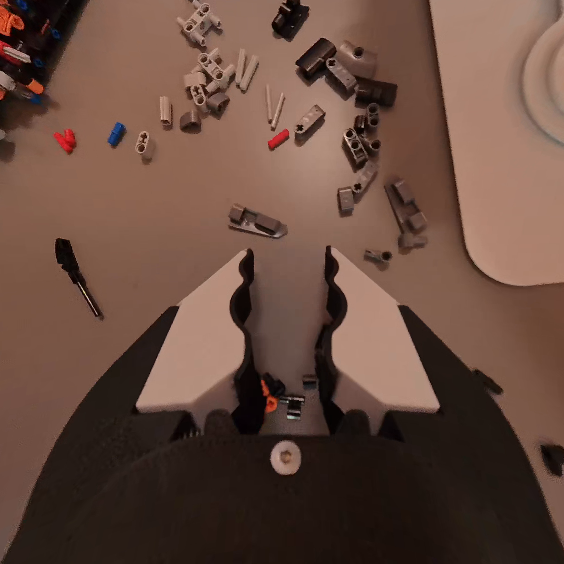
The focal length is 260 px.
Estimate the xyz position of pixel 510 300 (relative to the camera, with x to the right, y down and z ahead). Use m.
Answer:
(0.136, 0.011, 0.153)

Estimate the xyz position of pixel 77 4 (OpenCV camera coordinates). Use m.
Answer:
(-0.148, -0.201, 0.189)

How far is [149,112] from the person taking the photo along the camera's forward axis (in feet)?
0.60

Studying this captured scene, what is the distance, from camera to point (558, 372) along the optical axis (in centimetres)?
14.8

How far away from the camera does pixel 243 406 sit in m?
0.17

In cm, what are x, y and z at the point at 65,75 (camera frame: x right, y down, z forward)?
(-15.7, -15.0, 19.2)

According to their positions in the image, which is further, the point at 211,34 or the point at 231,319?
the point at 211,34

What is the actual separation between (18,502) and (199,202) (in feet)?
0.76

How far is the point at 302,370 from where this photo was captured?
166mm

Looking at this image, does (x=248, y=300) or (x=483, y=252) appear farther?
(x=483, y=252)

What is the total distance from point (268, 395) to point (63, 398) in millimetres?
140

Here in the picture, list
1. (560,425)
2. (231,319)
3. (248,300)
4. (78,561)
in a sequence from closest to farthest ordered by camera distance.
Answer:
1. (78,561)
2. (231,319)
3. (248,300)
4. (560,425)

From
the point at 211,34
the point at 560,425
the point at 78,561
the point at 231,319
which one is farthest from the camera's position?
the point at 211,34

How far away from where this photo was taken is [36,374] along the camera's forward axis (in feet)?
0.61

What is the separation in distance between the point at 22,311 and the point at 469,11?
1.160 ft

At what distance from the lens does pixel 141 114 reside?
18.4cm

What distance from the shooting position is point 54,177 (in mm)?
190

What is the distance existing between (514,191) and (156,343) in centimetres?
20.3

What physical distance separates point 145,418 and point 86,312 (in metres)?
0.16

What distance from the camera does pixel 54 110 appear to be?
7.55 inches

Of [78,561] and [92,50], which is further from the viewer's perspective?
[92,50]

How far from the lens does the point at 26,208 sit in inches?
7.53

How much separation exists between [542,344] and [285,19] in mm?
258
